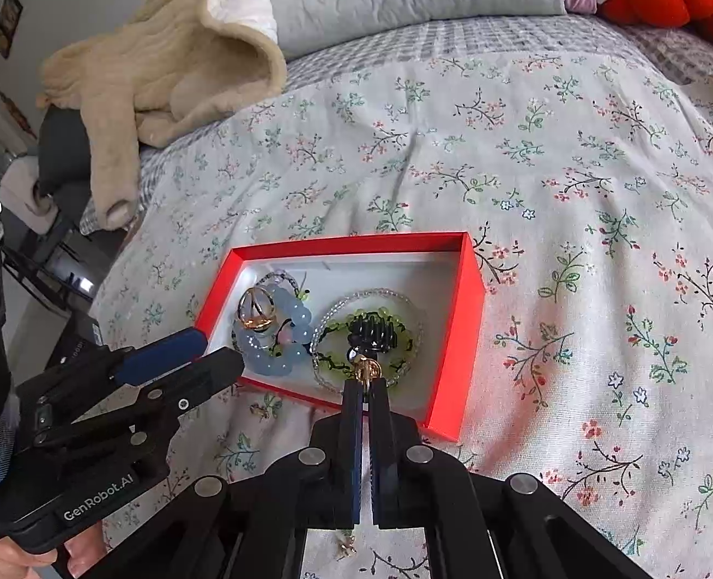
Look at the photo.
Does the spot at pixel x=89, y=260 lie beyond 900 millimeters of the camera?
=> Yes
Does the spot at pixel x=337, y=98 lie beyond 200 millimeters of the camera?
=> Yes
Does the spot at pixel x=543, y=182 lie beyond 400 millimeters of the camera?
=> No
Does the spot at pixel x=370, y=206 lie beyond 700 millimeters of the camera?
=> No
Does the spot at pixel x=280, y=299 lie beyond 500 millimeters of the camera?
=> No
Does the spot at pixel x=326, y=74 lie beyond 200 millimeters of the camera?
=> Yes
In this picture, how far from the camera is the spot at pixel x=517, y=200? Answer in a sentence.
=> From the lens, the spot at pixel x=517, y=200 is about 223 millimeters away.
